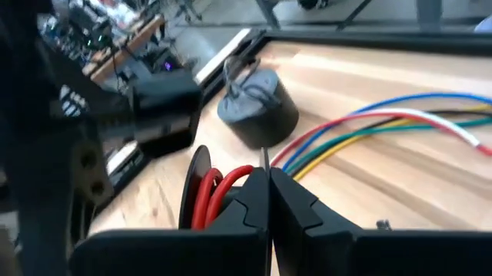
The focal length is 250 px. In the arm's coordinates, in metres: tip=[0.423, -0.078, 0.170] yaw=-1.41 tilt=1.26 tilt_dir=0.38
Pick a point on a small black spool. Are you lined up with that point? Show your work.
Small black spool: pixel (257, 110)
Spot straight below the gripper: below the image
Error right in the image: about -0.057 m
Error up in the image: about 0.197 m
Image right, in the arm's axes = (cos(yaw), sin(yaw)) = (cos(-1.41), sin(-1.41)) = (0.160, -0.987)
Image up, in the arm's axes = (-sin(yaw), cos(yaw)) = (0.987, 0.160)
Move = error right * image right + error up * image up = -0.057 * (0.160, -0.987) + 0.197 * (0.987, 0.160) = (0.185, 0.088) m
Target = tip + move = (0.423, -0.078) + (0.185, 0.088) = (0.608, 0.010) m
Length of the move = sqrt(0.185^2 + 0.088^2) = 0.205 m
Lined up (within 0.02 m)? 0.205 >= 0.02, so no
